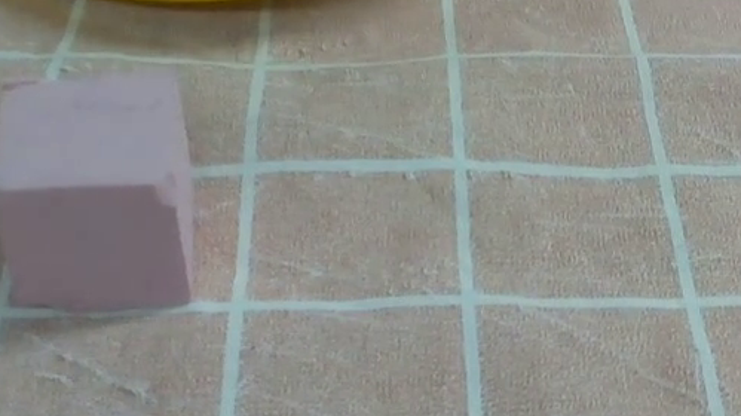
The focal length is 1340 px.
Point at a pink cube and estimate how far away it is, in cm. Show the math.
Location: (88, 146)
Edges: (85, 80), (99, 311)
Apparent size = √((99 - 85)² + (311 - 80)²) = 231 px
Physical size ≈ 4.7 cm
Depth = focal length · physical size / apparent size = 1340 · 4.7 / 231 = 27.3 cm
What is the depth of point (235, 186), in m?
0.306
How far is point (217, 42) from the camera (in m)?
0.344
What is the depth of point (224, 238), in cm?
29.4
